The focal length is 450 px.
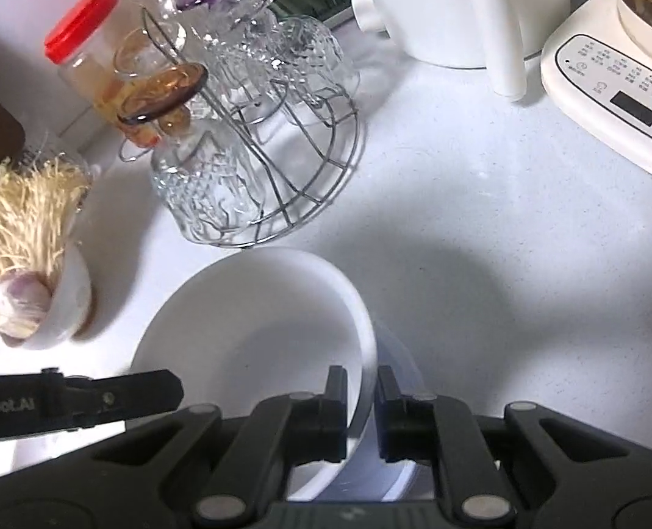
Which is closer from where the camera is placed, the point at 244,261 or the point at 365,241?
the point at 244,261

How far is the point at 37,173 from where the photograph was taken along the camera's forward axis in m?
0.344

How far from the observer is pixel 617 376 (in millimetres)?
194

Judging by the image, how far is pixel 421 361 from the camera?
0.804 ft

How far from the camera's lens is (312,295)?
0.171 meters

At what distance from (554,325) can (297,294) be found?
14.4 cm

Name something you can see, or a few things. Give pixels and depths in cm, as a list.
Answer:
- plain white bowl (257, 319): 18.8 cm

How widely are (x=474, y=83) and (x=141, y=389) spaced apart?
301mm

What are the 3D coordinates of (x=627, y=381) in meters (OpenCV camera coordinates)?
(0.156, 0.061, 0.191)

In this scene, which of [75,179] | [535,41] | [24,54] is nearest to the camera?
[535,41]

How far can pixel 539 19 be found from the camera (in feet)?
0.857

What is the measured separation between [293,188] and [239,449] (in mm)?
262

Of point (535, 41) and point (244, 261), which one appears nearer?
point (244, 261)

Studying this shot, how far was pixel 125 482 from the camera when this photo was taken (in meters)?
0.059

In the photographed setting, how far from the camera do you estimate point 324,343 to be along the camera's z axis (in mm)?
181

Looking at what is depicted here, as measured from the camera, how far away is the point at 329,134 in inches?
13.33

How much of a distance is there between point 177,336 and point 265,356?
0.039 meters

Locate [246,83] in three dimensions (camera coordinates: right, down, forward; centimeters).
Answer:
(-5.1, -11.4, 26.5)
